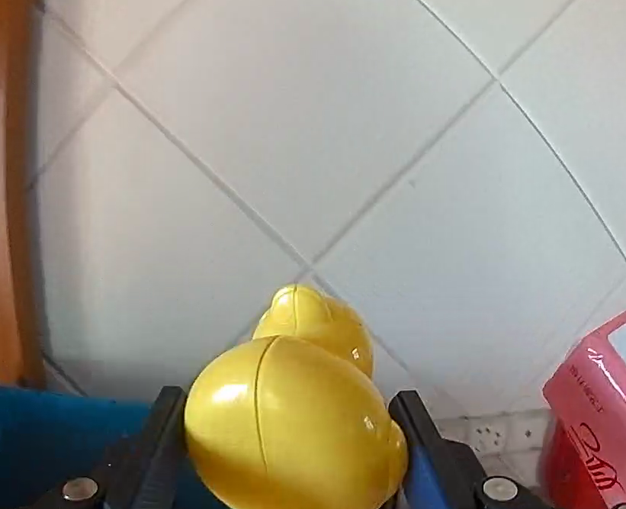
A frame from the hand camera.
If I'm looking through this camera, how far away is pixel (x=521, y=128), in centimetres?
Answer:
Approximately 68.3 centimetres.
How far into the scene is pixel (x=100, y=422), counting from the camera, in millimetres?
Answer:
Approximately 531 millimetres.
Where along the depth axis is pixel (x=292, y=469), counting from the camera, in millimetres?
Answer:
Approximately 91 millimetres.
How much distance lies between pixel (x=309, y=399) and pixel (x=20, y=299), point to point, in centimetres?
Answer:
Approximately 63.8 centimetres.
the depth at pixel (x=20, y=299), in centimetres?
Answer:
Approximately 57.6 centimetres.
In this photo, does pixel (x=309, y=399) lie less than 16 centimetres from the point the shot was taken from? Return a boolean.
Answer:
True
